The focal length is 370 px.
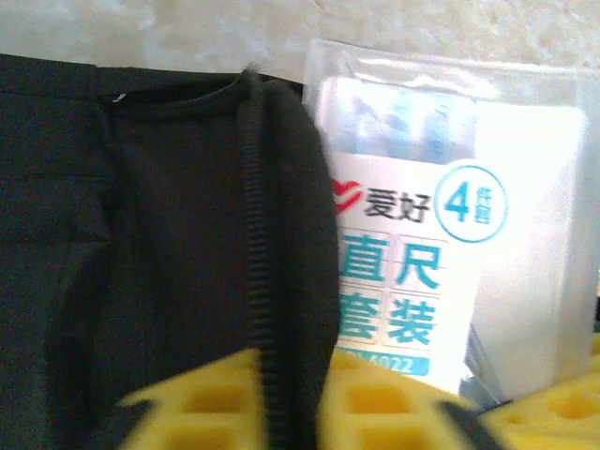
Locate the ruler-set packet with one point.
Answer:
[441, 281]

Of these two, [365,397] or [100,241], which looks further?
[100,241]

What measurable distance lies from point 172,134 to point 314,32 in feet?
0.542

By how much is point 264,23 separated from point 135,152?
0.159m

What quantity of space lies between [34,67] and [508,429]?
32.8 centimetres

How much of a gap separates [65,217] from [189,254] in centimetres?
9.1

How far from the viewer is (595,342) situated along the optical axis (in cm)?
11.8

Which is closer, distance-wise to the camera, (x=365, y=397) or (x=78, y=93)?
(x=365, y=397)

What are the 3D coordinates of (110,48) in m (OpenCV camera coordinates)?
(-0.136, -0.133, 0.270)

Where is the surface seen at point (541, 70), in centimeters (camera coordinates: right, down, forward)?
(28.9, -18.4, 42.5)

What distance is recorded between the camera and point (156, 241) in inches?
10.09

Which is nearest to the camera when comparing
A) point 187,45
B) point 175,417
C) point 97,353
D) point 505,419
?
point 175,417

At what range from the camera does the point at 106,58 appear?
0.269m

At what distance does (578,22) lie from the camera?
0.466m

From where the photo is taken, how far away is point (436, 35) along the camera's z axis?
0.382 meters

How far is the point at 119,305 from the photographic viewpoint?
9.86 inches

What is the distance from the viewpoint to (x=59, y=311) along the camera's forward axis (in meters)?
0.237

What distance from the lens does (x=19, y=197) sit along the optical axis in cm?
24.7
